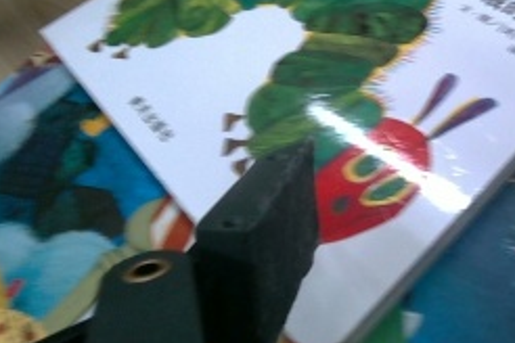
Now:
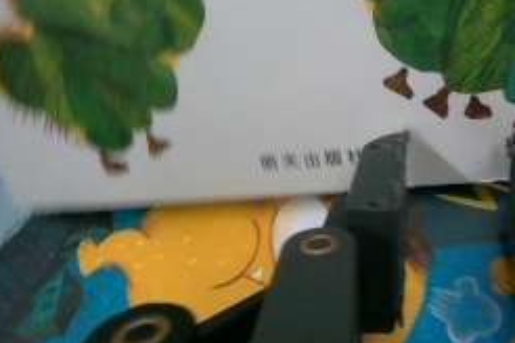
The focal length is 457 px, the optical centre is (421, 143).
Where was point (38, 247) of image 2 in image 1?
[49, 137]
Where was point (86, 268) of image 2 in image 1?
[93, 133]
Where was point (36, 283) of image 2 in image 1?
[58, 153]
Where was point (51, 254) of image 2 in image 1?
[61, 137]
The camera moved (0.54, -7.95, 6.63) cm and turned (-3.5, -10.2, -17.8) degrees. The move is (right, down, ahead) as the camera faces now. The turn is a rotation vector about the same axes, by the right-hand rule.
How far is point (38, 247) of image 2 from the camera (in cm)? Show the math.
Same point in image 1: (49, 137)
Lens distortion: small
With the camera's turn undone = (49, 137) rotated by (3.5, 10.2, 17.8) degrees = (185, 21)
Parallax in y = 21 - 247 = -226 px
Pixels from centre = 21 - 143 = -122 px
Depth = (focal length * move down - pixels from centre * move ahead) / parallax = (457 * (-7.95) - (-122) * 6.63) / (-226) = (-3633.15 - (-808.86)) / (-226) = -2824.29 / (-226) = 12.5 cm
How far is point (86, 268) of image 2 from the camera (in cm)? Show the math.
Same point in image 1: (93, 133)
Lens distortion: small
With the camera's turn undone = (93, 133) rotated by (3.5, 10.2, 17.8) degrees = (220, 29)
Parallax in y = 29 - 268 = -239 px
Pixels from centre = 29 - 143 = -114 px
Depth = (focal length * move down - pixels from centre * move ahead) / parallax = (457 * (-7.95) - (-114) * 6.63) / (-239) = (-3633.15 - (-755.82)) / (-239) = -2877.33 / (-239) = 12.0 cm
